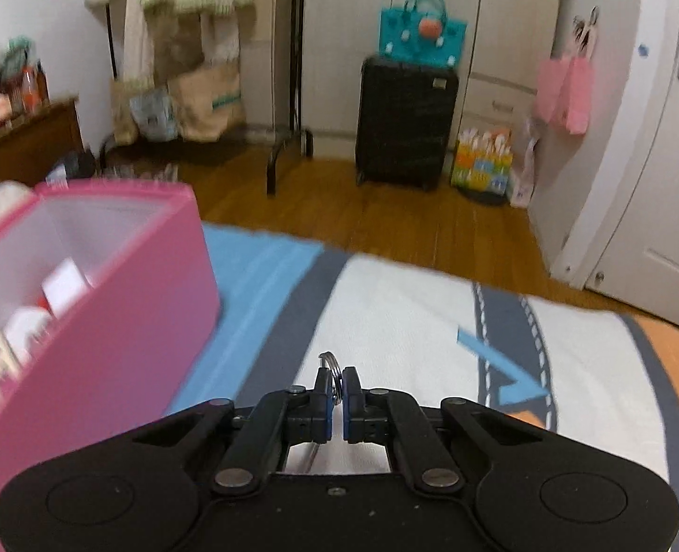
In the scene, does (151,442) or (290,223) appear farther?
(290,223)

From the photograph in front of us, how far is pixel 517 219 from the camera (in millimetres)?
1332

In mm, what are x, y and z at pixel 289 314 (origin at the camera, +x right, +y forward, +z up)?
(-41, 282, -31)

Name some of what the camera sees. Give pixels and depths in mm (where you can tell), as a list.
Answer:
- pink box [105,348]: 139 mm
- bed [411,320]: 284 mm
- keys [332,371]

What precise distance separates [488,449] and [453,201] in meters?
1.421

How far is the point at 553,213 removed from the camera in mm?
1099

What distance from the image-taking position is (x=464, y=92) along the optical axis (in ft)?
4.209

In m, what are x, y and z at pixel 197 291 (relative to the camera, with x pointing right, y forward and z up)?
(-0.095, 0.222, -0.009)

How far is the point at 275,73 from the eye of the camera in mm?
1421

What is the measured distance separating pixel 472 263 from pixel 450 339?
0.887 m

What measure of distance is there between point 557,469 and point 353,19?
1.525 m

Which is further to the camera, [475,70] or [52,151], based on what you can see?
[475,70]

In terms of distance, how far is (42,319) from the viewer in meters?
0.227

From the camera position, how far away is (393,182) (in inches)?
55.92

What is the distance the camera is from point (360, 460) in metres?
0.189

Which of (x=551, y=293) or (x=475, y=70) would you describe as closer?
(x=551, y=293)

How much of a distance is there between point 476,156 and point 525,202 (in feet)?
1.020

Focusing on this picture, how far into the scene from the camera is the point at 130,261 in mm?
155
